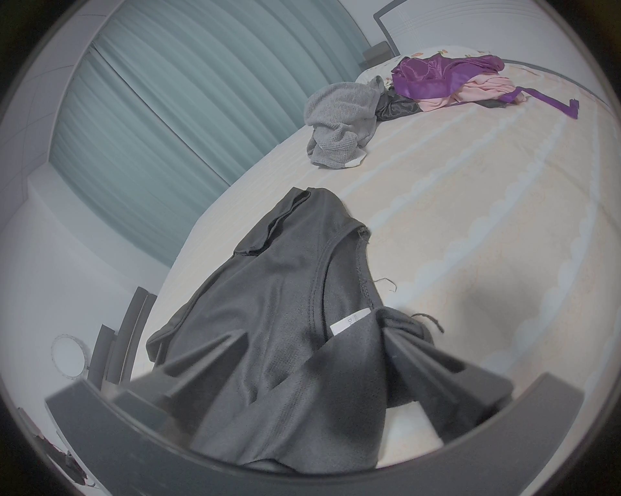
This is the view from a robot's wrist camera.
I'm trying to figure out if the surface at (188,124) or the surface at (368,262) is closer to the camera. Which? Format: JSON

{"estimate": "surface at (368,262)"}

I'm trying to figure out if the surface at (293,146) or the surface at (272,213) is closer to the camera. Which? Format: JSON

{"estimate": "surface at (272,213)"}

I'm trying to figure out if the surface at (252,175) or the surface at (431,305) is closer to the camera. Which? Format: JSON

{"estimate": "surface at (431,305)"}

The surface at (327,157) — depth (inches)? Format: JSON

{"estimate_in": 10.4}

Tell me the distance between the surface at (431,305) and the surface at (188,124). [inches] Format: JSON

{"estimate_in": 67.8}

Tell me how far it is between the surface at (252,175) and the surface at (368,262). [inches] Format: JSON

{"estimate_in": 32.9}

